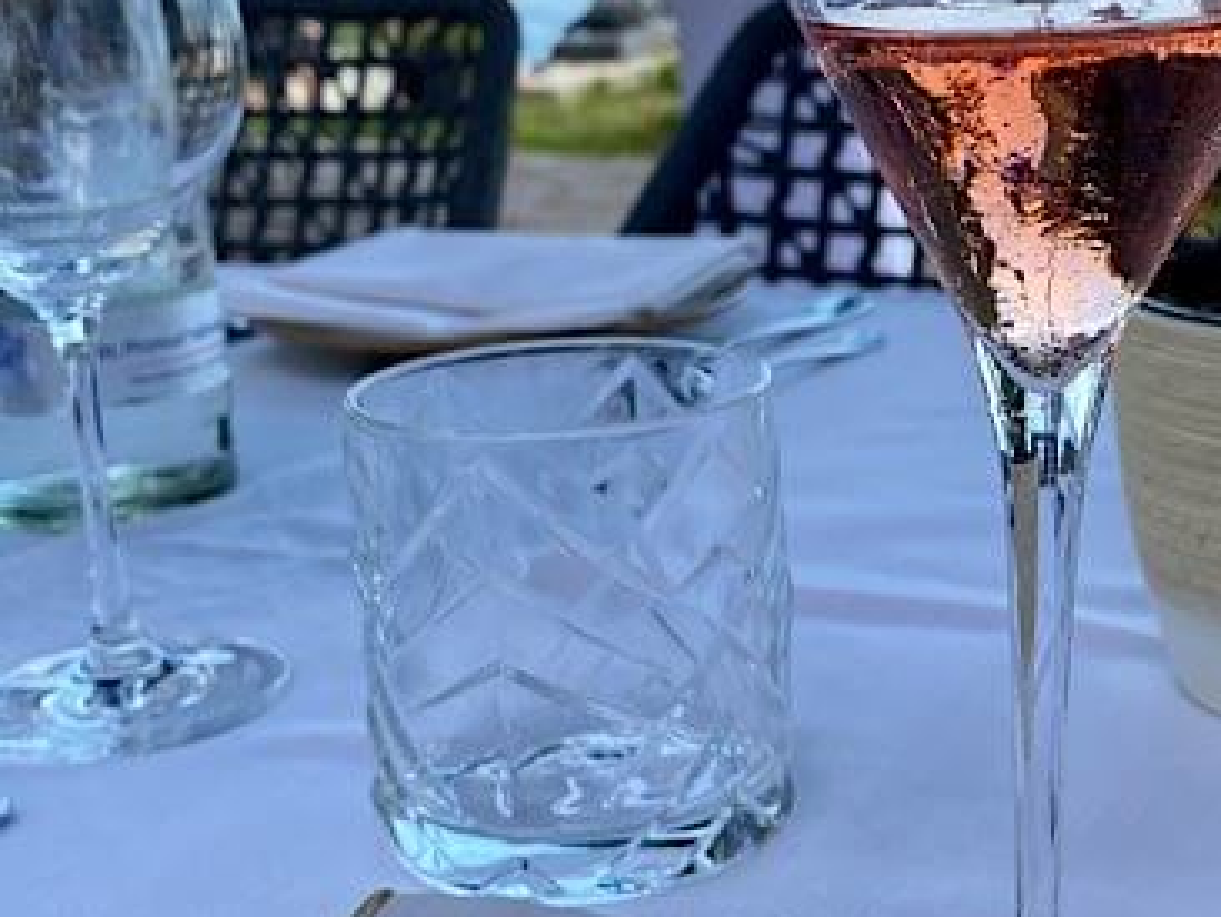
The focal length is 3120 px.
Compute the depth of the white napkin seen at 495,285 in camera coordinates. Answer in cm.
96.4 cm
